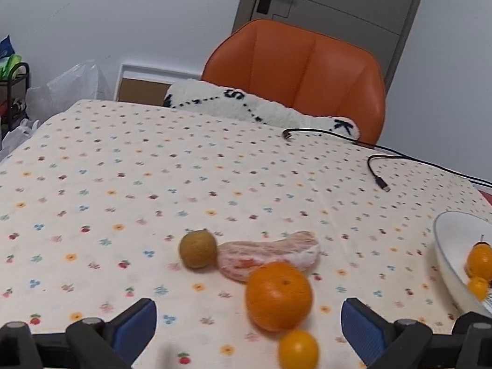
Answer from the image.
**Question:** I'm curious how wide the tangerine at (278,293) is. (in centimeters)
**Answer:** Approximately 4 cm.

